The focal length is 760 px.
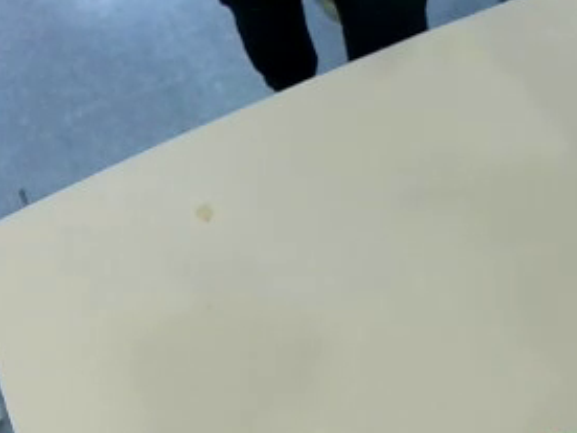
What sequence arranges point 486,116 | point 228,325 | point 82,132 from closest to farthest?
point 228,325 → point 486,116 → point 82,132

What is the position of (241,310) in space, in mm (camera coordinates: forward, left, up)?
(720, 45, -89)

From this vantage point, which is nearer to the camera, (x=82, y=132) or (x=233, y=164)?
(x=233, y=164)

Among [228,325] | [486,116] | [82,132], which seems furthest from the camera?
[82,132]

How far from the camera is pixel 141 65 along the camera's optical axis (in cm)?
203.1

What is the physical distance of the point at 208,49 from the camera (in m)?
2.032

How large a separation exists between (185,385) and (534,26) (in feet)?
1.857

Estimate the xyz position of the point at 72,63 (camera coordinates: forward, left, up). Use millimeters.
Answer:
(2068, 613, 435)

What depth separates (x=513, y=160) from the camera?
76.6 centimetres

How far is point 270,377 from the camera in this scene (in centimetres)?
68.7

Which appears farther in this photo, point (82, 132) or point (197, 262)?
point (82, 132)

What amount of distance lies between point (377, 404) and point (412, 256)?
5.94 inches

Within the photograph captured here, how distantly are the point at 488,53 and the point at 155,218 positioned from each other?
1.357ft

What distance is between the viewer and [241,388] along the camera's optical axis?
2.243 ft

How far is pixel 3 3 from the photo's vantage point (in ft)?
7.298

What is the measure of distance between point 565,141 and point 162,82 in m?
1.405

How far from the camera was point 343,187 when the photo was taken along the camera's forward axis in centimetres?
77.0

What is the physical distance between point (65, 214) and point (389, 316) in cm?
35.8

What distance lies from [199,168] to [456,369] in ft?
1.104

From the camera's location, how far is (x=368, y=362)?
0.683 meters

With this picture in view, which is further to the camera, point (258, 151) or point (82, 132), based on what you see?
point (82, 132)

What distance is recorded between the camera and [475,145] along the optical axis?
2.555 feet

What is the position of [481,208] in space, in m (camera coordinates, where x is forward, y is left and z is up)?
(0.744, -0.193, 0.009)
